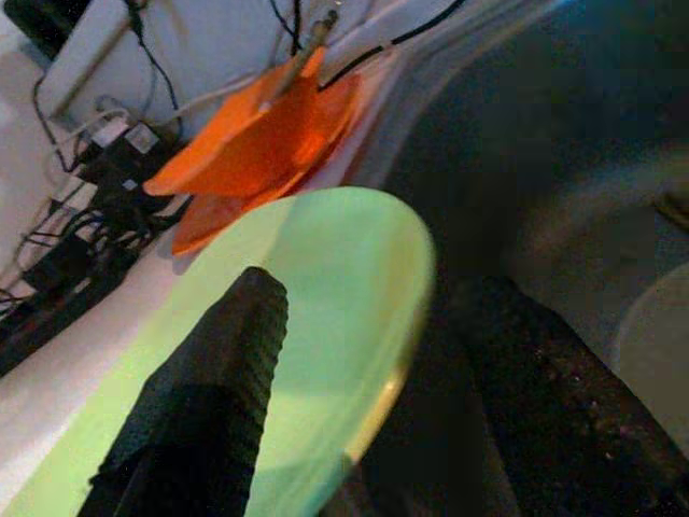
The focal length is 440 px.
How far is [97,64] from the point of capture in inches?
24.20

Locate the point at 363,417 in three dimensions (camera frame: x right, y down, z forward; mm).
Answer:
(5, 38, 100)

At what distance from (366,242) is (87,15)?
0.572 metres

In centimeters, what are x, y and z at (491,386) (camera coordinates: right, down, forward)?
(2.8, 2.4, 8.0)

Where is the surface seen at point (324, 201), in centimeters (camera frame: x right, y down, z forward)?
(-1.0, -2.8, 22.8)

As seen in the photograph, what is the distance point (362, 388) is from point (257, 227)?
0.590ft

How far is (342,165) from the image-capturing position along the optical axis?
0.316 metres

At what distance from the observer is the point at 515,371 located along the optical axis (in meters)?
0.074

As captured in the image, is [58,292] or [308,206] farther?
[58,292]

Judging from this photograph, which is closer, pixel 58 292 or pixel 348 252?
pixel 348 252

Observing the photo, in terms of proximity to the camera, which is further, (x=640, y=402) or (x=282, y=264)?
(x=282, y=264)

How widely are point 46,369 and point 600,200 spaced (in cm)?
54.8

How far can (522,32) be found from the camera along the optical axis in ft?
0.994

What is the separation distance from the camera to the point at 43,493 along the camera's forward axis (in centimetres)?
22.1

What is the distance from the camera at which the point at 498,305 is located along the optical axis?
0.279ft

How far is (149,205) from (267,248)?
384mm

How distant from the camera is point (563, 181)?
352 mm

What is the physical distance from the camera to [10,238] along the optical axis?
671 mm

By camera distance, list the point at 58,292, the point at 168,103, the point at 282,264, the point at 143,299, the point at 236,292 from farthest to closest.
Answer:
the point at 168,103, the point at 58,292, the point at 143,299, the point at 282,264, the point at 236,292

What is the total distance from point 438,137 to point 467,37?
0.097 metres

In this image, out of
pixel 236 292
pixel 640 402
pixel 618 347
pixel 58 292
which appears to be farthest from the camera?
pixel 58 292

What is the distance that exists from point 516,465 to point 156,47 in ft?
2.048

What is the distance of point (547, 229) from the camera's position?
14.05 inches
